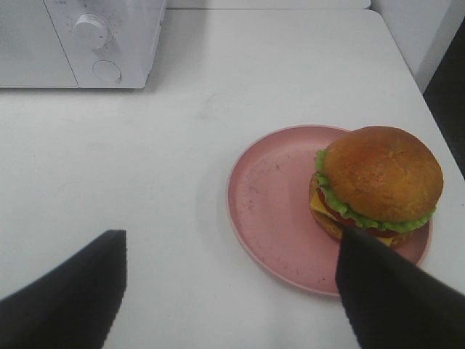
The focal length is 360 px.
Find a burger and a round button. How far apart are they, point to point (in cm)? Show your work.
Burger: at (376, 182), depth ≈ 30.6 cm
Round button: at (107, 70), depth ≈ 49.1 cm
Gap across the image ≈ 32.1 cm
Depth gap = 49.1 - 30.6 = 18.5 cm
Straight-line distance = sqrt(gap across the image^2 + depth gap^2) = sqrt(32.1^2 + 18.5^2) = 37.0 cm
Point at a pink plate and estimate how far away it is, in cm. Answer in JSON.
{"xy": [275, 225], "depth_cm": 38.1}
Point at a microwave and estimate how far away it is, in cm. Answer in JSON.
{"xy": [92, 43], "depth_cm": 44.1}
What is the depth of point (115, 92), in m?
0.532
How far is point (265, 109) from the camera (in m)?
0.507
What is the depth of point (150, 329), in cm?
32.6
